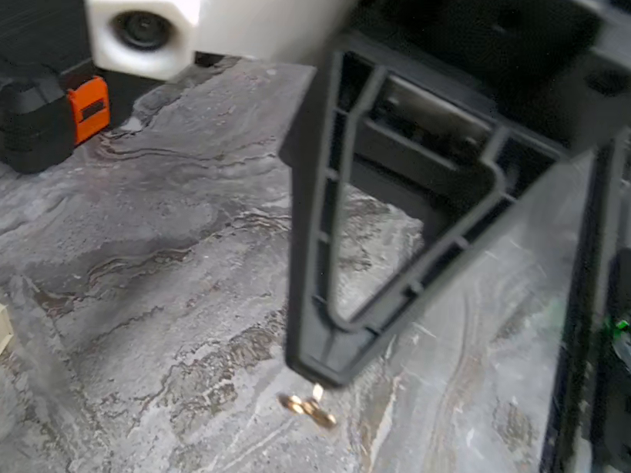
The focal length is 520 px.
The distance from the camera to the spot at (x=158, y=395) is 32.7 cm.
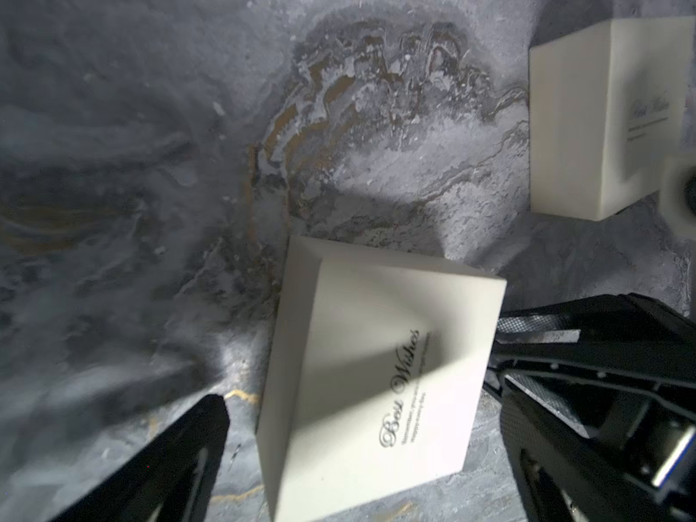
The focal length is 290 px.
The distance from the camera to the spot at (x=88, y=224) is 8.6 cm.
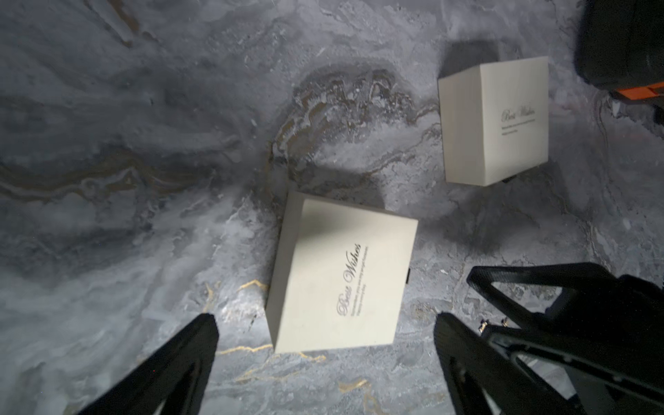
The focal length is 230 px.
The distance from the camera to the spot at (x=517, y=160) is 18.0 cm.
